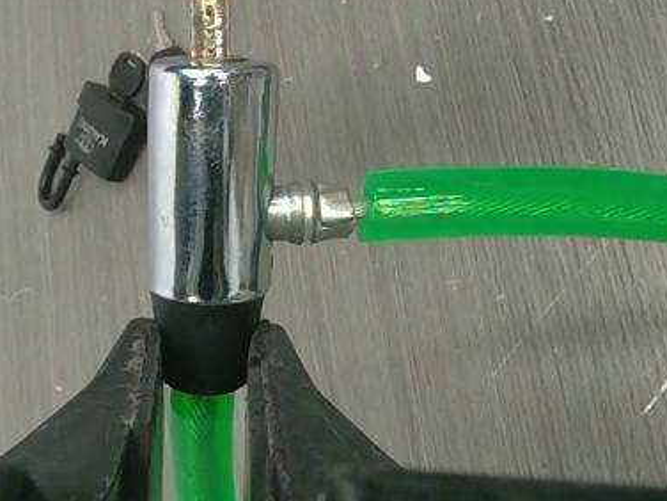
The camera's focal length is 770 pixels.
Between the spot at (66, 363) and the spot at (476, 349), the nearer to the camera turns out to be the spot at (476, 349).
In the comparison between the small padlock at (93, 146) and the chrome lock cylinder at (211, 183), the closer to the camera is the chrome lock cylinder.
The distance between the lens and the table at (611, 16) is 0.350 meters.
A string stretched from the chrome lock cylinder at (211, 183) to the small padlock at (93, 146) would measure 0.394 meters.
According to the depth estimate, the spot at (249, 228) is 0.123 meters from the camera.
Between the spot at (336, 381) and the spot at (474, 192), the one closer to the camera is the spot at (474, 192).
